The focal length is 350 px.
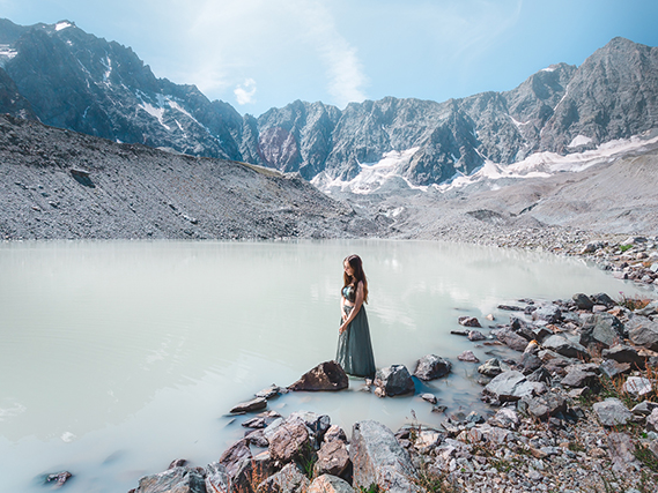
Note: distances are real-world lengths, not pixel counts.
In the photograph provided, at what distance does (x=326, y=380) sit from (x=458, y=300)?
27.9 feet

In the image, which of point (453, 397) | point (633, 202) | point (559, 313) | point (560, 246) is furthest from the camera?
point (633, 202)

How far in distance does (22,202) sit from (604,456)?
50.2 metres

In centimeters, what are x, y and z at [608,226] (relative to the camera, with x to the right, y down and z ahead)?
(3345, -235, 4133)

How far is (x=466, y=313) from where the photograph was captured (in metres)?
10.9

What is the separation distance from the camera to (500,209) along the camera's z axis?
7749cm

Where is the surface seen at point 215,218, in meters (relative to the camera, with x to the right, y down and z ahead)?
(-16.19, -3.98, 50.81)

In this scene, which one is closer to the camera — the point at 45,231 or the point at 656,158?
the point at 45,231

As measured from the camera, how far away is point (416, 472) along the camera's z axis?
3.40 m

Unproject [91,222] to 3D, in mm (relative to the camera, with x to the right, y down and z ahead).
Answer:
(-26851, -2760, 40540)

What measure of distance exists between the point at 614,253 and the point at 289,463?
3024cm

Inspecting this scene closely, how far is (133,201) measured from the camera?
152 ft

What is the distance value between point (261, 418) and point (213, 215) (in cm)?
4974

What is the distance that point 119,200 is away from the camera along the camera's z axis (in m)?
45.5

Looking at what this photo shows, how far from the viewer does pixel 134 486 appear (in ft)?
11.8

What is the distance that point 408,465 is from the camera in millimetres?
3429

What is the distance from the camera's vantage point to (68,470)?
3.80 m

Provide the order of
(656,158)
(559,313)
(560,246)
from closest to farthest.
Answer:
(559,313) → (560,246) → (656,158)

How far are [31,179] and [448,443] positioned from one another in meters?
52.7

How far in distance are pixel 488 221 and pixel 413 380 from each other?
62076mm

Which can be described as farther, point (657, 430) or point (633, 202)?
point (633, 202)

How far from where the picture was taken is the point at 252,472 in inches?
133
